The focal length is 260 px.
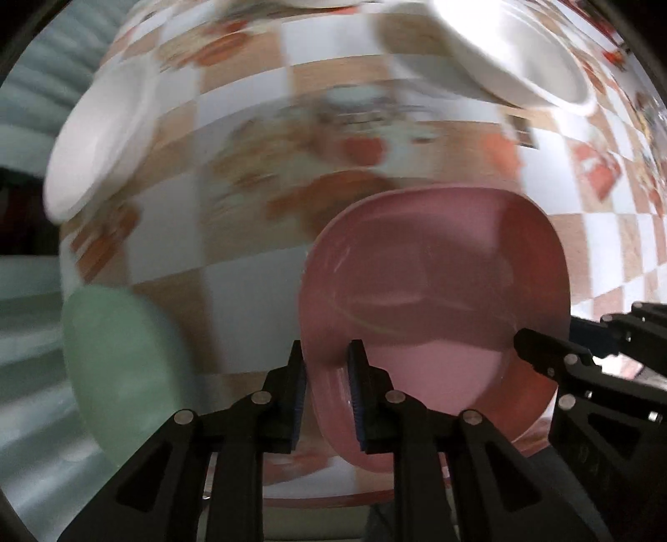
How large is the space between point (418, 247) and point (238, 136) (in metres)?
0.11

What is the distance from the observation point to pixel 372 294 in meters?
0.12

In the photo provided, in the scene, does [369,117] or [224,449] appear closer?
[224,449]

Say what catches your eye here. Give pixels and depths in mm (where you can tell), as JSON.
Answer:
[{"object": "pink bowl", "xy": [433, 287], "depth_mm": 111}, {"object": "white bowl", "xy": [500, 54]}, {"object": "green bowl", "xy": [121, 375], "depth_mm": 133}, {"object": "white plate", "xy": [99, 138]}, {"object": "checkered tablecloth", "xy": [249, 274], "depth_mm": 123}]

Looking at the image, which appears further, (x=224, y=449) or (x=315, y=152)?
(x=315, y=152)

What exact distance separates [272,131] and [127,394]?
20.3 centimetres

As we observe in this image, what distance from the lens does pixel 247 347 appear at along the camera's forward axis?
125 millimetres

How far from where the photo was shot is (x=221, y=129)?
0.398 ft

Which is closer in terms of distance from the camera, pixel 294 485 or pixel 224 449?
pixel 224 449

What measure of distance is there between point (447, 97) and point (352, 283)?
4.86 inches

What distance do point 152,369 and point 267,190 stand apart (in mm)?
133

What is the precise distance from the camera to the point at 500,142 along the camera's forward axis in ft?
0.35

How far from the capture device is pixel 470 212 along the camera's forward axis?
0.327 feet

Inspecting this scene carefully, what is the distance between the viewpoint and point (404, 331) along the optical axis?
0.384ft

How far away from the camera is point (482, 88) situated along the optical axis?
0.10 metres

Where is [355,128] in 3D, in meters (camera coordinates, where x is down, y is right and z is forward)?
(-0.080, 0.014, 0.115)

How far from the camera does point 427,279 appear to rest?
0.11 metres

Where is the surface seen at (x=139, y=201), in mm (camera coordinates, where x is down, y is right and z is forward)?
(-53, -123, 128)
